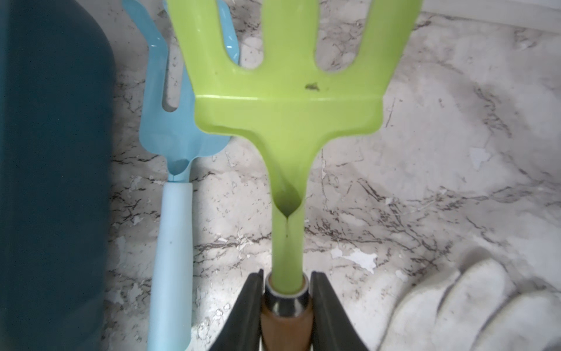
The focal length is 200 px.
depth reading for the surface at (60, 147): 10 cm
depth to the surface at (428, 285): 13 cm
the surface at (502, 277) distance from lens: 13 cm
point-to-point distance the surface at (173, 273)–the surface at (85, 245): 5 cm
depth of the surface at (173, 273): 12 cm
range delta the surface at (153, 234) minus the surface at (266, 26): 8 cm
lens-to-surface at (85, 245) distance: 12 cm
